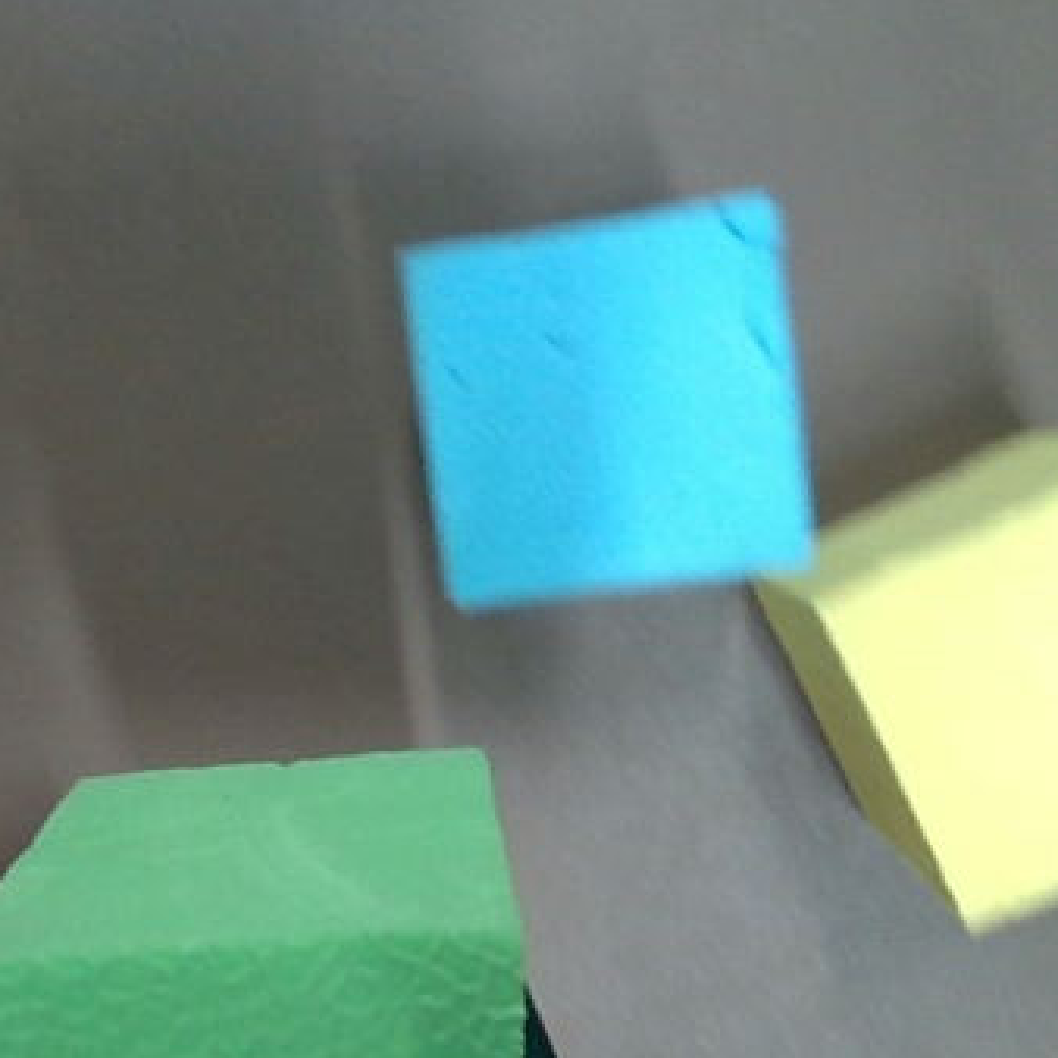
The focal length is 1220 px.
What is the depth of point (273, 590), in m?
0.264
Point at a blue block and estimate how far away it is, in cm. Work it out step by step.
Position in the image: (605, 364)
Edges: (424, 429), (793, 378)
Apparent size = sqrt((793 - 424)**2 + (429 - 378)**2) = 373 px
Real size ~ 5.9 cm
Distance from the camera = focal length * real size / apparent size = 1220 * 5.9 / 373 = 19.3 cm
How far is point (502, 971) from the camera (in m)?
0.113
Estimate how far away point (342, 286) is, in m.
0.256
